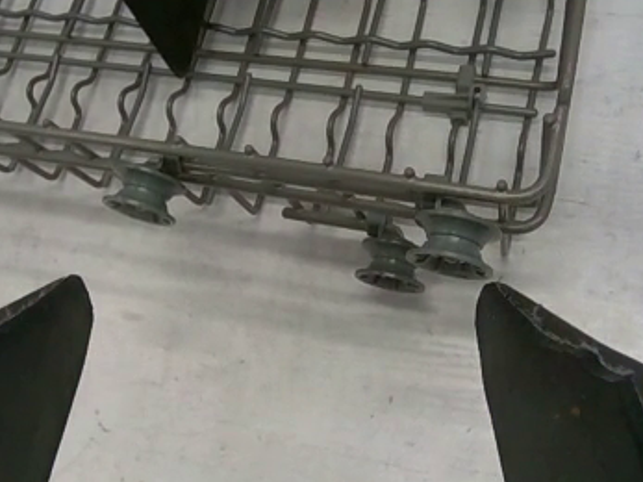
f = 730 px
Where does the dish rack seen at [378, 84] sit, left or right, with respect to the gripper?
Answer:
Should be right.
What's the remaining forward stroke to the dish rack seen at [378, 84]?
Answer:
7.7 in ahead.
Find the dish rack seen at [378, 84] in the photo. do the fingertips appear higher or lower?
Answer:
The fingertips are lower in the photo.
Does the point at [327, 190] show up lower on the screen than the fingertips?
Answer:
No.
